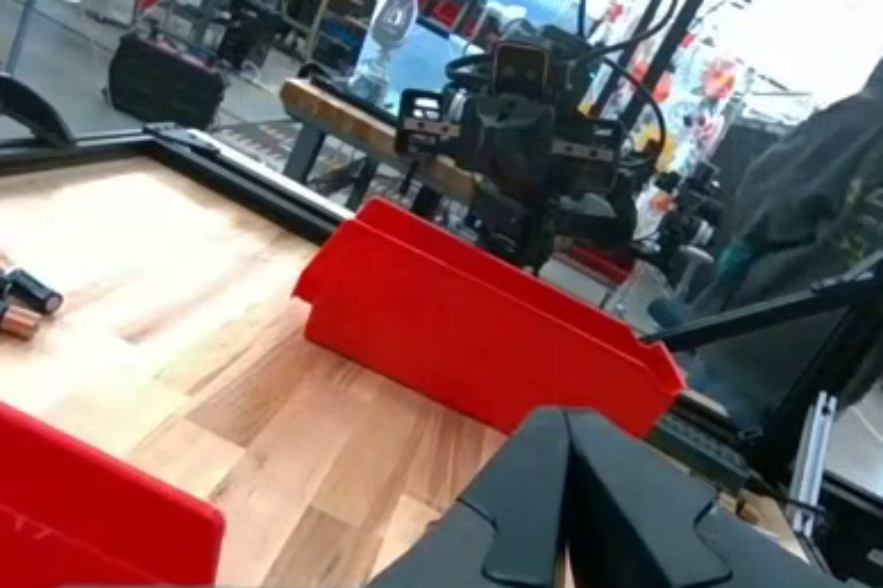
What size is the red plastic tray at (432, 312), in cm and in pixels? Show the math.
Real size ≈ 27.9 cm
Opposite edges: (319, 256), (652, 422)
Apparent size = sqrt((652 - 319)^2 + (422 - 256)^2) = 372 px
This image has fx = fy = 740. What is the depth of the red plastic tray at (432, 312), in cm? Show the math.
Distance from the camera = focal length * real size / apparent size = 740 * 27.9 / 372 = 55.5 cm
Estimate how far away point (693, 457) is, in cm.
71.2
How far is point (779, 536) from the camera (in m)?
0.665
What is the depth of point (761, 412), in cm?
87.3
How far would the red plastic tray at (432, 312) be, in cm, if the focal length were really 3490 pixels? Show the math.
Distance from the camera = focal length * real size / apparent size = 3490 * 27.9 / 372 = 261.8 cm
